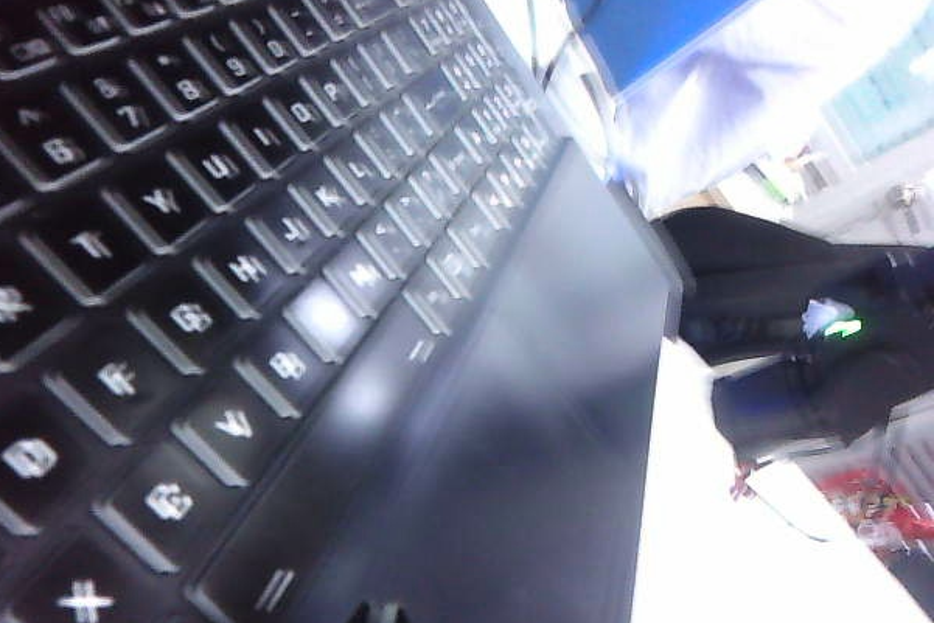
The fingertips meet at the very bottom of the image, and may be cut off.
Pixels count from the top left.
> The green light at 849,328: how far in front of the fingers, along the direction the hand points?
Roughly 31.3 cm.
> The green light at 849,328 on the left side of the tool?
No
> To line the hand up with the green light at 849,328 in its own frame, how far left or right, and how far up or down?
Right: 24.7 cm and down: 12.6 cm.
